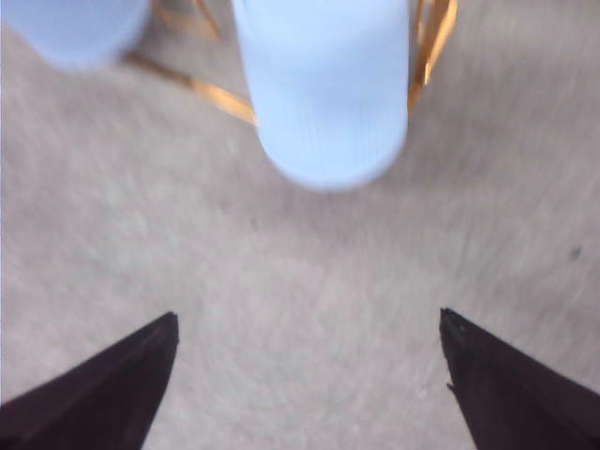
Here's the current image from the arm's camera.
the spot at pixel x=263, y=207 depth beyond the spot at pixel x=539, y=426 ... 7.7 in.
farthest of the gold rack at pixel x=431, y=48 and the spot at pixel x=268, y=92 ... The gold rack at pixel x=431, y=48.
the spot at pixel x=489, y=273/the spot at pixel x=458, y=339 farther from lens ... The spot at pixel x=489, y=273.
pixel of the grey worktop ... x=282, y=282
